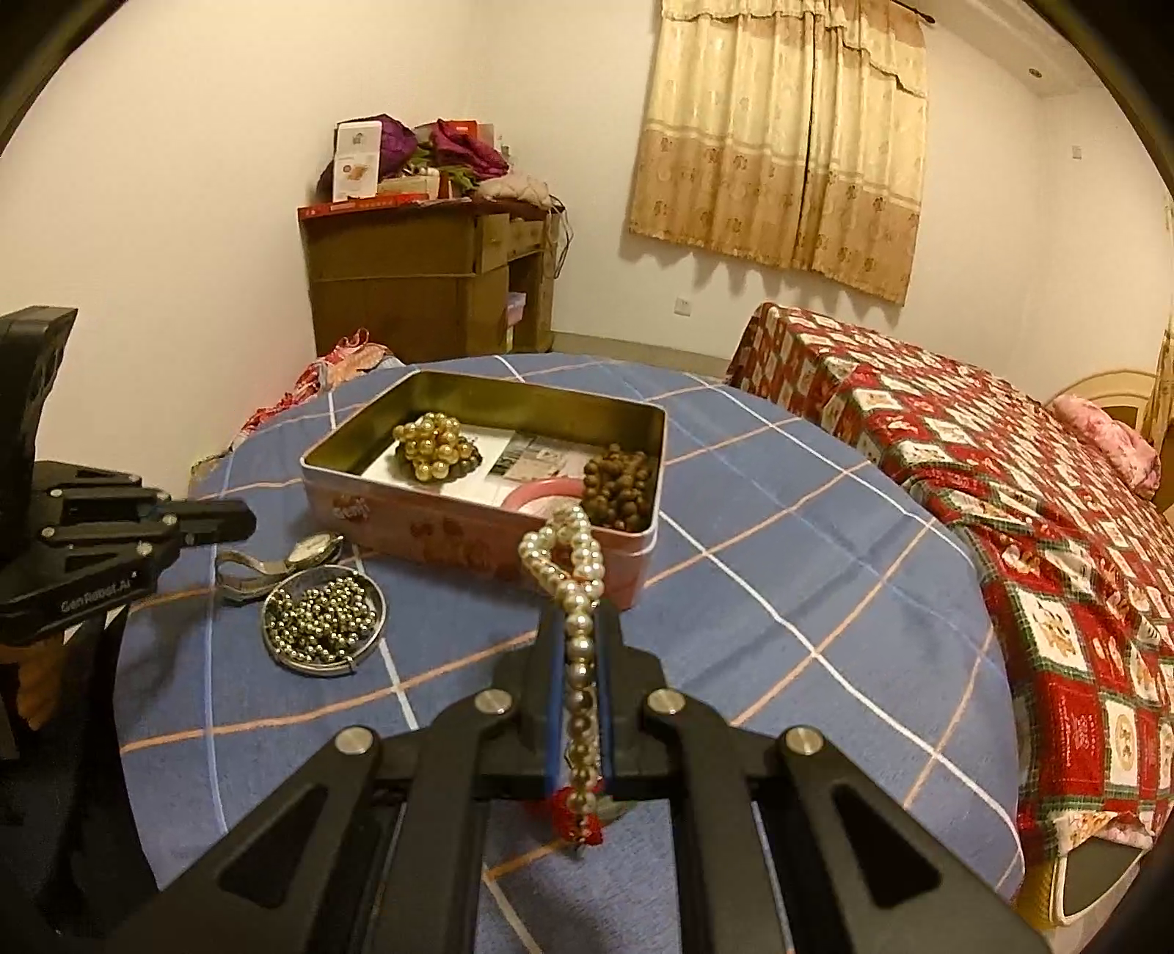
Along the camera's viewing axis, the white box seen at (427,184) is 107 centimetres out.
